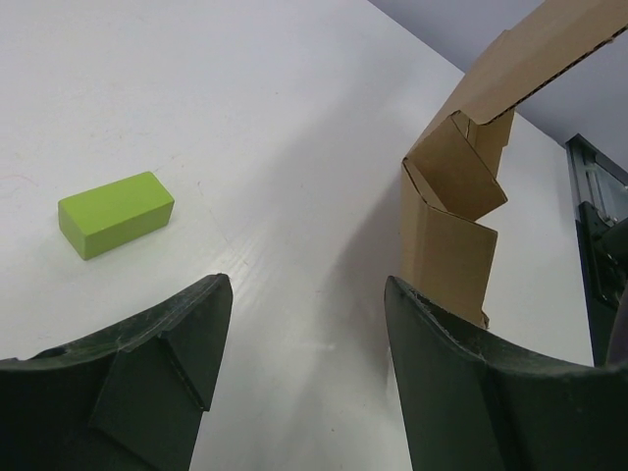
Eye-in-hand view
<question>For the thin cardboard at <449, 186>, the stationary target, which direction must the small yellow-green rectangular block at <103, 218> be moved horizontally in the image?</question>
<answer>Right.</answer>
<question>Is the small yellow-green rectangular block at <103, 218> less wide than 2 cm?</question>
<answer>No.</answer>
